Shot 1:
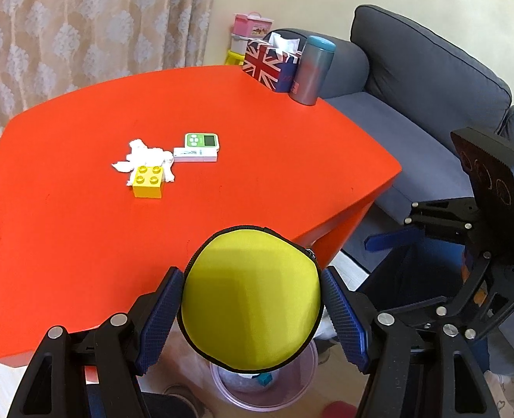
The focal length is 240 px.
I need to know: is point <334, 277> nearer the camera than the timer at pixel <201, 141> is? yes
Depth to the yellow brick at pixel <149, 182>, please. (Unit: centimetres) 23.5 cm
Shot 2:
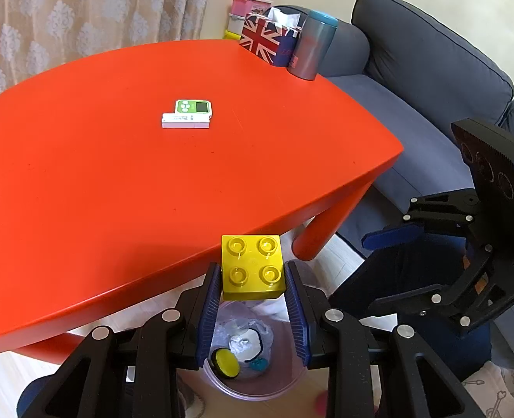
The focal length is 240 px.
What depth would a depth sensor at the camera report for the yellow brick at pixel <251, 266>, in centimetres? 11.7 cm
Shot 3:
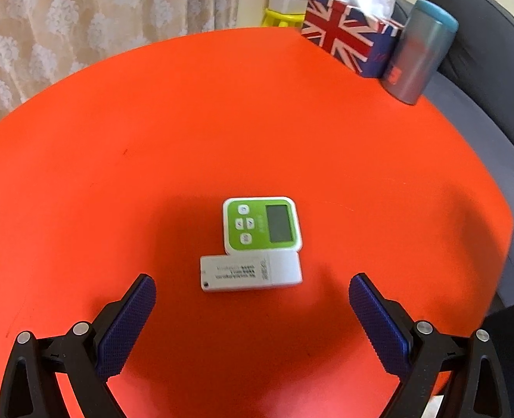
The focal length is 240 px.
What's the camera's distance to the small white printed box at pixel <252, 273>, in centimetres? 13.1 cm
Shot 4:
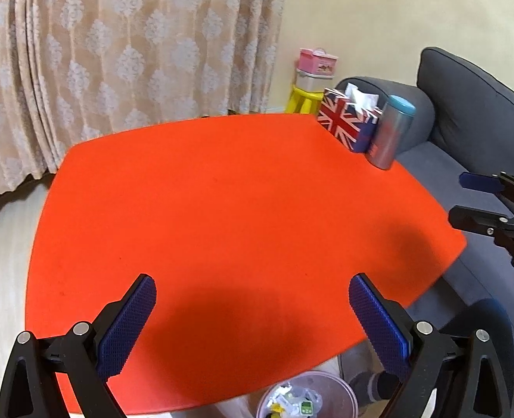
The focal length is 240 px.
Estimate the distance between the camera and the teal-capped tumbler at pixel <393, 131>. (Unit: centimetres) 41.2 cm
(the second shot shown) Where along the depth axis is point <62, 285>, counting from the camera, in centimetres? 12.9 cm
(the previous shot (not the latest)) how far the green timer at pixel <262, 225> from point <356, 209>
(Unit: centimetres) 7.5 cm
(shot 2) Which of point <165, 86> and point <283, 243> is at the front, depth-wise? point <165, 86>
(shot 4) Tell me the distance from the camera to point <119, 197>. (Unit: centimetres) 32.1 cm
